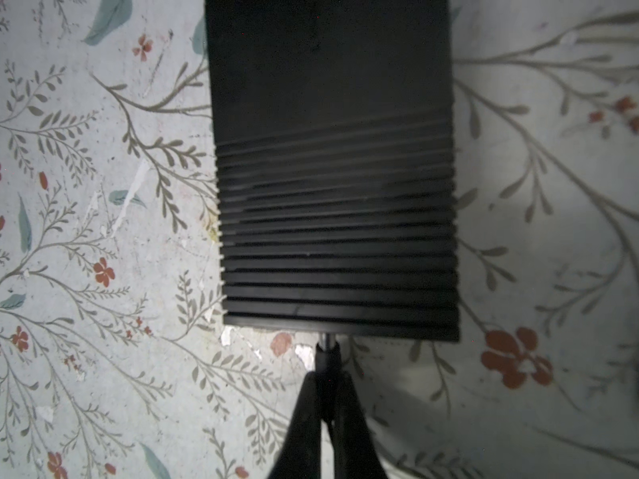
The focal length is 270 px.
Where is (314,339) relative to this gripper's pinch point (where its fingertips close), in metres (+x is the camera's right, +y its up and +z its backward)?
(-0.004, 0.013, -0.008)

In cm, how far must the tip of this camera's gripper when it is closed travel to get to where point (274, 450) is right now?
4.3

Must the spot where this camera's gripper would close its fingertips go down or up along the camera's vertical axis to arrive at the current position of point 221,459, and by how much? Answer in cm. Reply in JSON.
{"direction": "down", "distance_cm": 4.3}

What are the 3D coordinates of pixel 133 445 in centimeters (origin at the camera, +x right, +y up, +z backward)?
(-9.4, -9.9, -14.4)

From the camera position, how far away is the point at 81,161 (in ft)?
0.461

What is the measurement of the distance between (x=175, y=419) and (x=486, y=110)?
173 mm

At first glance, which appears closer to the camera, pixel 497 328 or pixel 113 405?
pixel 497 328

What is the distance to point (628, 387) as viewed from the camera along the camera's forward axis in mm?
71

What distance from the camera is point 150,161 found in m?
0.124

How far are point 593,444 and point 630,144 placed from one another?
0.079 metres

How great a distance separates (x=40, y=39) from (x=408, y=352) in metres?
0.227

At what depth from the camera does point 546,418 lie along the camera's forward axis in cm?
7.9

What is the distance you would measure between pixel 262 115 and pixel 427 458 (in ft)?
0.381

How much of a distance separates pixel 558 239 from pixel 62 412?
0.252 meters

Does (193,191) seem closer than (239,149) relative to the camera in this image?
No

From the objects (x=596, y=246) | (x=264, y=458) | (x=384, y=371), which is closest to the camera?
(x=596, y=246)

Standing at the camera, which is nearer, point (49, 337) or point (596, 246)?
point (596, 246)

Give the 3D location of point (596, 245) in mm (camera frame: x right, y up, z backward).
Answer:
(76, -1, -71)

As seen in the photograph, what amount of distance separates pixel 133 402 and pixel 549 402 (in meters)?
0.176

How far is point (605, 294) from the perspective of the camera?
0.234 ft

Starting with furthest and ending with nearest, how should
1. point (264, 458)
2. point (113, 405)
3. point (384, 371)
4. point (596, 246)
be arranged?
1. point (113, 405)
2. point (264, 458)
3. point (384, 371)
4. point (596, 246)

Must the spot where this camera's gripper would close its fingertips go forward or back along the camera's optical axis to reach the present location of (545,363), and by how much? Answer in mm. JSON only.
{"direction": "back", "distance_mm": 18}

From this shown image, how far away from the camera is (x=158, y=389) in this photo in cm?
13.4

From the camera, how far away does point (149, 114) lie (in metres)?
0.122

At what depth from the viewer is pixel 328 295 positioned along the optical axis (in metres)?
0.070

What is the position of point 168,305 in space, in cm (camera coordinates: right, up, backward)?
(-6.9, -2.8, -12.8)

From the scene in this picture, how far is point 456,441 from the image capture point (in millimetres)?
88
